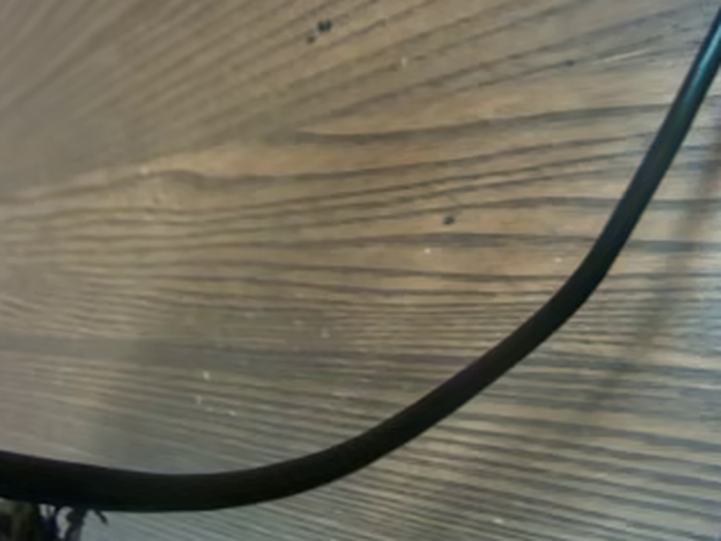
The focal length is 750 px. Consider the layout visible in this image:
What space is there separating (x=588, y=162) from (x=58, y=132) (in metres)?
0.263

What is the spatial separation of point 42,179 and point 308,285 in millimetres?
187

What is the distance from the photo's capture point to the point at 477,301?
0.671 feet

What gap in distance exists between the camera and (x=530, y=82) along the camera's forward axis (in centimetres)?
19.3

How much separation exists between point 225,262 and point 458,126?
10.9cm

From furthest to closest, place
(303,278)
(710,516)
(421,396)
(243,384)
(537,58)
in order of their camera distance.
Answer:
(243,384) → (303,278) → (421,396) → (537,58) → (710,516)

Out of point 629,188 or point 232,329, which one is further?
point 232,329

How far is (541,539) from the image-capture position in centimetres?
19.3

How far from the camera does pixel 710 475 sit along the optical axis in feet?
0.540

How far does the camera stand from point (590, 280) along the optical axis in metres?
0.177

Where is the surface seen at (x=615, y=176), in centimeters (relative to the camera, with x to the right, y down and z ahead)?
(6.2, -2.3, 17.8)

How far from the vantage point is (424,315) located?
217 millimetres

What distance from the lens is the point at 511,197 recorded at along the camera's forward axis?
0.197 meters

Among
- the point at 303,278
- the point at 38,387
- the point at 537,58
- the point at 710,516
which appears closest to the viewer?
the point at 710,516

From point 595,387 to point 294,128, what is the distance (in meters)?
0.129

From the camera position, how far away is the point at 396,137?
222 millimetres

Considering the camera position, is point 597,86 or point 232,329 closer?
point 597,86

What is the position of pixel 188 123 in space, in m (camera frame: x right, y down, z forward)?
(-0.065, -0.056, 0.289)

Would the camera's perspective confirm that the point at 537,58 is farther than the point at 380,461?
No

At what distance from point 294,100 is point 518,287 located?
0.103 metres

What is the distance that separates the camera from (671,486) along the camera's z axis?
17.1cm

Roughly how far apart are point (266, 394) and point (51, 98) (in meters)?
0.193

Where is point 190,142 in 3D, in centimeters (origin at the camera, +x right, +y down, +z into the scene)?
(-6.4, -4.9, 28.8)
